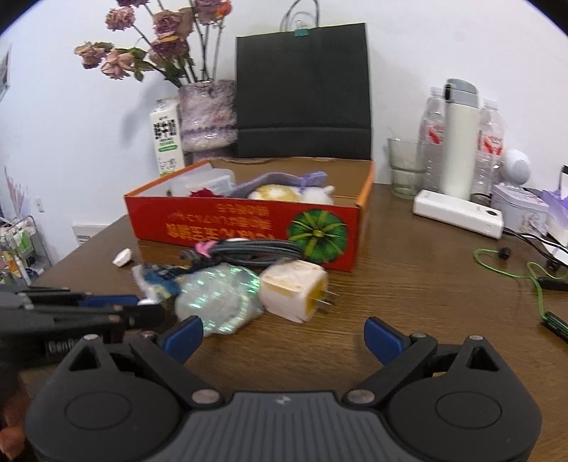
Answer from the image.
Q1. From the camera, how far is the spot at x=398, y=87, in cm? Tell me briefly.
A1. Roughly 43.5 centimetres.

Q2. Can you tell how far the spot at x=326, y=368 is from the camera, in cm? Tell me briefly.
A2. About 16.9 centimetres.

Q3. Depth to the spot at x=446, y=149, please. (Unit: cm) Tell me briefly.
A3. 36.1 centimetres from the camera.

Q4. In this image, is the spot at x=277, y=138 over 100 centimetres away from the camera? Yes or no?
A4. no

Q5. Given the spot at x=229, y=272 and the spot at x=460, y=419, return the one farther from the camera. Answer in a sentence.
A5. The spot at x=229, y=272 is further away.

Q6. Find out if the spot at x=269, y=327 is farther than 10 centimetres from the camera
Yes or no?
A6. yes

Q7. Estimate, in the real 3D scene, the distance from the spot at x=326, y=368 to the spot at x=460, y=419. (Unit: cm) Answer in a sentence.
A7. They're about 13.6 centimetres apart.

